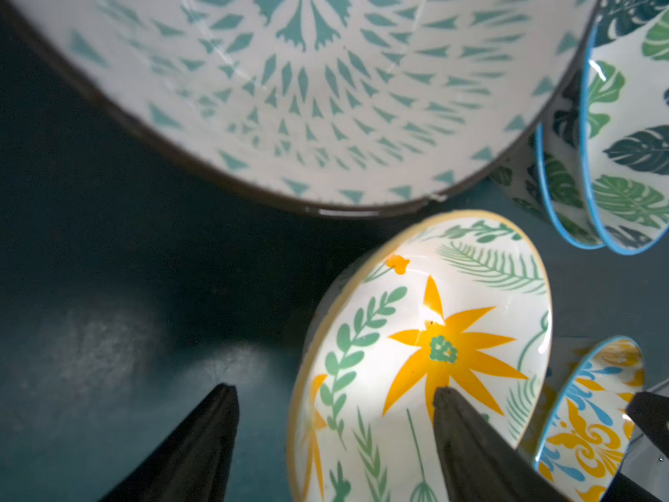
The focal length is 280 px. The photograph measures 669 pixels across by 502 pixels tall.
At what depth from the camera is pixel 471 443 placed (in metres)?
0.076

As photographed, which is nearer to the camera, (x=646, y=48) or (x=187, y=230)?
(x=187, y=230)

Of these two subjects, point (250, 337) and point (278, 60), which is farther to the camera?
point (250, 337)

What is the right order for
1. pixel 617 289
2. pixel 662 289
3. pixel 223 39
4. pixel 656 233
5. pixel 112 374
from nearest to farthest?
pixel 223 39 < pixel 112 374 < pixel 656 233 < pixel 617 289 < pixel 662 289

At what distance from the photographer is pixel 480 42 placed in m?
0.083

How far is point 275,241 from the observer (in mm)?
119

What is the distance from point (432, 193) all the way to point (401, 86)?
0.051 metres

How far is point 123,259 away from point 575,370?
21.6 cm

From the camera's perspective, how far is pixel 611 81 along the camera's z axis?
141 mm

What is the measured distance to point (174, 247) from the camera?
0.104m

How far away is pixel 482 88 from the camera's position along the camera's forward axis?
0.078 m

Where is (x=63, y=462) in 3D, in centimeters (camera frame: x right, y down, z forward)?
(-9.7, 7.1, 10.3)

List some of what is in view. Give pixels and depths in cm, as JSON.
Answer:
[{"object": "flower bowl", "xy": [373, 347], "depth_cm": 13.9}]

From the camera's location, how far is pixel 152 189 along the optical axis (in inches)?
3.85

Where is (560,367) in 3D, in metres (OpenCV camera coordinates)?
(0.124, 0.060, 0.154)

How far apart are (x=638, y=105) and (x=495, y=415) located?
0.535 ft

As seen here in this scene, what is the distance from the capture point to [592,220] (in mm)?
100

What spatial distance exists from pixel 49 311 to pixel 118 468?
63mm
